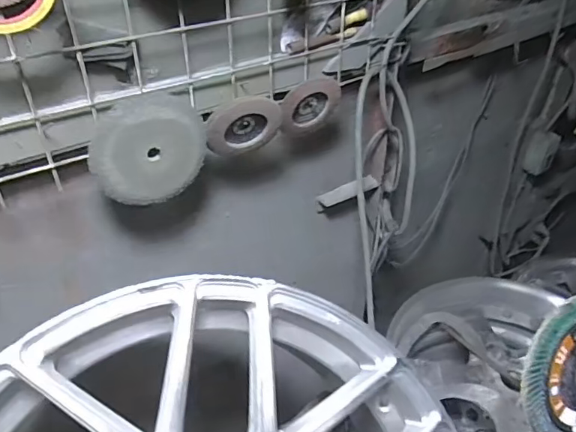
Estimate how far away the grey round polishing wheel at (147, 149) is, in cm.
53.0
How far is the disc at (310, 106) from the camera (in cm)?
63.6
